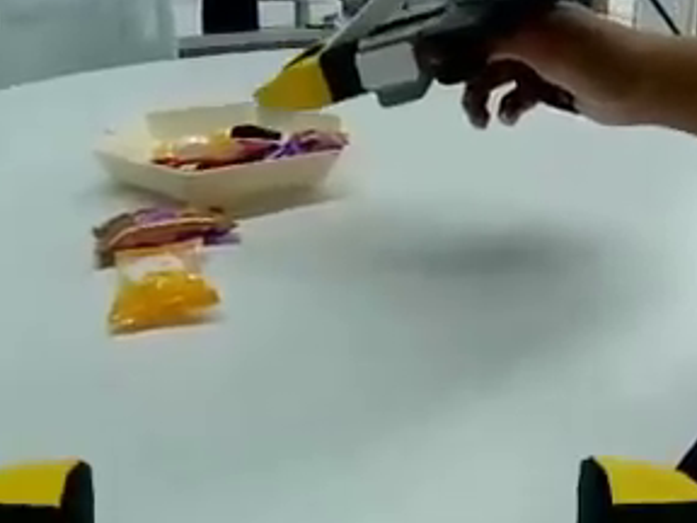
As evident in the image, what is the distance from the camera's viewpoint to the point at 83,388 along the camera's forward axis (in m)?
0.192

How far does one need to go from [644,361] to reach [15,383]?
297mm

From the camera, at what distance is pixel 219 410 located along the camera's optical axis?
0.626 feet

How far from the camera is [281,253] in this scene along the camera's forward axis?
30.1 centimetres

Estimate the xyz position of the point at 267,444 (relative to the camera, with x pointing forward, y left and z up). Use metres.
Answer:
(0.178, 0.029, -0.067)

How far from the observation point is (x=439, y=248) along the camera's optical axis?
31.6cm

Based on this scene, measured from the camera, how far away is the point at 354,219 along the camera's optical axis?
13.67 inches

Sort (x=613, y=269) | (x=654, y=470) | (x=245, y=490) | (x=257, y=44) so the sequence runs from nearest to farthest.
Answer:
(x=654, y=470) < (x=245, y=490) < (x=613, y=269) < (x=257, y=44)

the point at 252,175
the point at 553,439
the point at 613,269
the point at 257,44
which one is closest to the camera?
the point at 553,439

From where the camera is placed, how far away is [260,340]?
231mm

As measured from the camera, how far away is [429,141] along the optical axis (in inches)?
20.54

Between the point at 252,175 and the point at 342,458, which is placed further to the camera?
the point at 252,175

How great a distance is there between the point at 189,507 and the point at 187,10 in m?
2.536

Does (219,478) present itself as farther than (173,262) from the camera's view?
No

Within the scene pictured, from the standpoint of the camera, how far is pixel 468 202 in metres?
0.381

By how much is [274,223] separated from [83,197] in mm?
167

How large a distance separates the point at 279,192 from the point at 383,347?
17.7 centimetres

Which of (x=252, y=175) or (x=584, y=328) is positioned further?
(x=252, y=175)

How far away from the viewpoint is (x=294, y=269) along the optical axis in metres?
0.287

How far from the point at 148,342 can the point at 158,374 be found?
2.4 cm

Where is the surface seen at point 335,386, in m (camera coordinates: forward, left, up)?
(0.207, 0.005, -0.051)

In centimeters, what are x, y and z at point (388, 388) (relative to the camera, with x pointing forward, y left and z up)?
(20.7, -1.7, -5.2)

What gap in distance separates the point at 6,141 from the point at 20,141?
0.093ft
